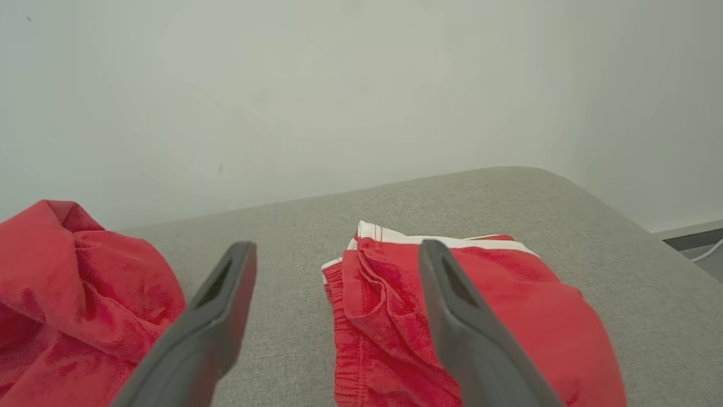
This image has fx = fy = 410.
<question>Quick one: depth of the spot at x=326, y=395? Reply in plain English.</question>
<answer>The spot at x=326, y=395 has a depth from the camera of 23.4 centimetres.</answer>
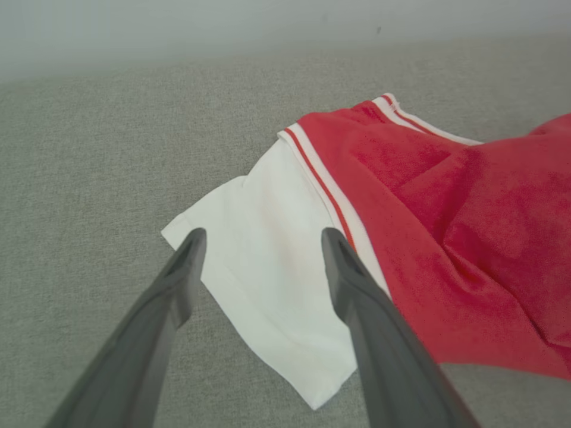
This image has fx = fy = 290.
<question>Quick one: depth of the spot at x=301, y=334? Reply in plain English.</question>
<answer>The spot at x=301, y=334 has a depth from the camera of 15.0 centimetres.</answer>
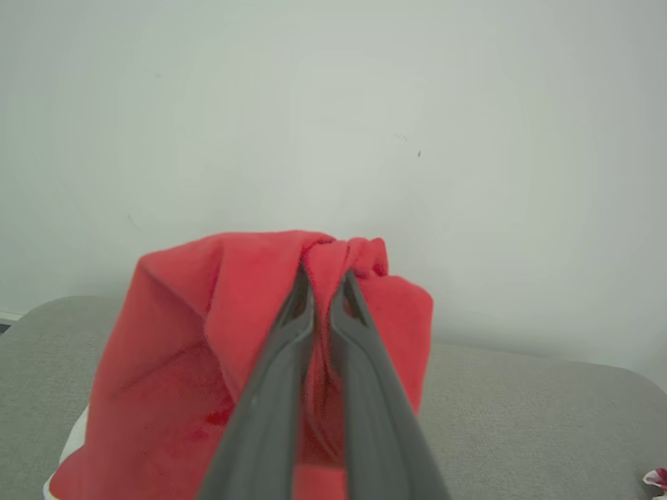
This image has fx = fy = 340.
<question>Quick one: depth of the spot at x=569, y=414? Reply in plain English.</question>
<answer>The spot at x=569, y=414 has a depth from the camera of 49.2 centimetres.</answer>
